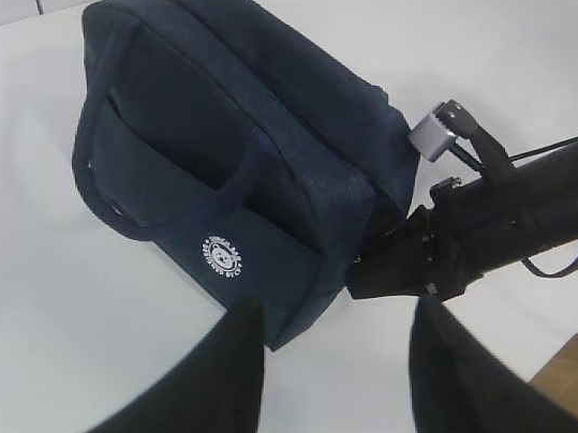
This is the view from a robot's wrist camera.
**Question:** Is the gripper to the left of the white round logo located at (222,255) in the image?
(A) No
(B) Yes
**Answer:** A

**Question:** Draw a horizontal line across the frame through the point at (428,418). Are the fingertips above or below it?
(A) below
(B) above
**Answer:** B

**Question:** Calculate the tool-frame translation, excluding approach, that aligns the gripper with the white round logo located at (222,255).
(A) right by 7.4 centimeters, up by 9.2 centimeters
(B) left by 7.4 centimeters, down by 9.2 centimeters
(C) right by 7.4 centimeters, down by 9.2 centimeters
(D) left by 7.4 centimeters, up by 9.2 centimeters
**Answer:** B

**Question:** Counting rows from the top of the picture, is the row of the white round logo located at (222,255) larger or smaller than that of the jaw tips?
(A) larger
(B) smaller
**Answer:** B

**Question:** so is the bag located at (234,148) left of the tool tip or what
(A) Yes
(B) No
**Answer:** A

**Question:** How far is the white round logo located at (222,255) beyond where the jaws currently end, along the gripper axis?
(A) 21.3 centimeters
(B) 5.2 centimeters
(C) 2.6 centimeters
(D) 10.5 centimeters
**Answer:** A

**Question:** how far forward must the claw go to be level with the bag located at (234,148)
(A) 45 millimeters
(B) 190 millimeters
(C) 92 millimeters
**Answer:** B

